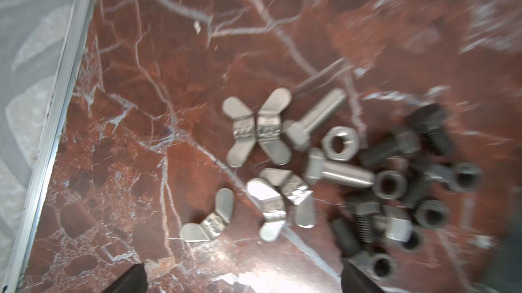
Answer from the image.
I want to add a text label beside the silver screw at x=343, y=173 on its side away from the gripper. Should it go to the left or right of the silver screw at x=343, y=173?
=> right
If a sideways scanning beam hits the silver screw at x=343, y=173 after the black screw at x=427, y=119, is it travelling toward the left or right?
=> left
